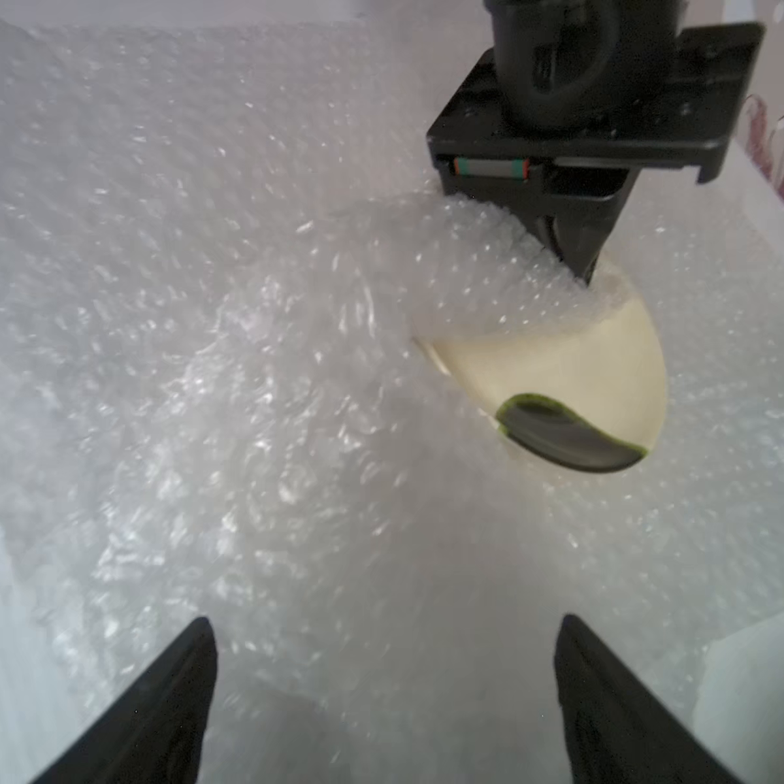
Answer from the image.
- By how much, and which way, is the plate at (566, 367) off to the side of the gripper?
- Right 3.4 inches.
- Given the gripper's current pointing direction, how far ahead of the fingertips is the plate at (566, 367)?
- 5.3 inches.
